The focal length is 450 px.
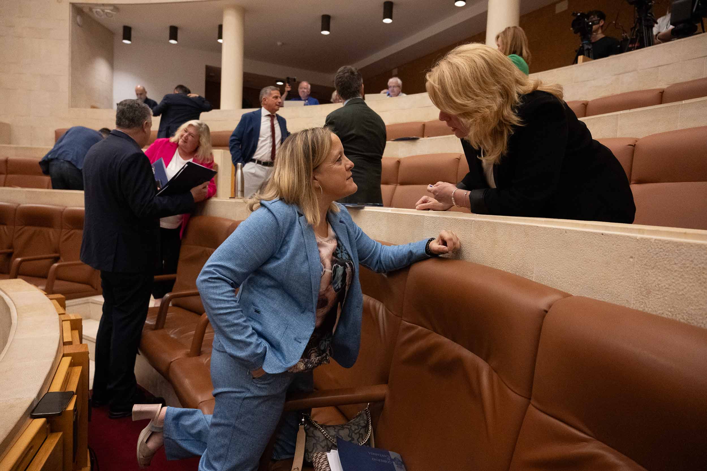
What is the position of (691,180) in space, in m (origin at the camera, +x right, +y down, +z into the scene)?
(1.29, -0.21, 1.74)

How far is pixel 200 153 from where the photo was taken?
2.98 meters

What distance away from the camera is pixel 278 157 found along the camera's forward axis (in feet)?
4.41

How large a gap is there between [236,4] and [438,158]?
721 centimetres

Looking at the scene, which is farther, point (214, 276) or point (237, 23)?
point (237, 23)

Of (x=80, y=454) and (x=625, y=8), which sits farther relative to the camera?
(x=625, y=8)

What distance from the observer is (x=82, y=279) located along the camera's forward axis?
11.3 feet

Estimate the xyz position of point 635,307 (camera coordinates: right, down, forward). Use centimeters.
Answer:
(51, 13, 82)

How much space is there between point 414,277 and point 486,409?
1.48 ft

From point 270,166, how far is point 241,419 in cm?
260

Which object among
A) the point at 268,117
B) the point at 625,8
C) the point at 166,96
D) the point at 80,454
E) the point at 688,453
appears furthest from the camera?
the point at 625,8

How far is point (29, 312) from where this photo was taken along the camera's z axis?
1.68 meters

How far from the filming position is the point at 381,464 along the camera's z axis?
1.12 m

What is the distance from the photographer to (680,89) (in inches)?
116

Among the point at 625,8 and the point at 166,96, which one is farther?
the point at 625,8

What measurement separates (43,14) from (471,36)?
863 cm

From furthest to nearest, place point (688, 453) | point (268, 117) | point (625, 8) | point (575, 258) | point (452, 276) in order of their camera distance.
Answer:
point (625, 8) > point (268, 117) > point (452, 276) > point (575, 258) > point (688, 453)

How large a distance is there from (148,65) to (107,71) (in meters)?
0.96

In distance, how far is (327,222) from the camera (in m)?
1.43

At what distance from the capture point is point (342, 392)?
130 centimetres

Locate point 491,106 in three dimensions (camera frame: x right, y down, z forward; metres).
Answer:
(0.36, -0.34, 1.19)

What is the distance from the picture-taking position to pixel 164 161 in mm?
3023

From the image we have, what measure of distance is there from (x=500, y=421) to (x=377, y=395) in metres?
0.50
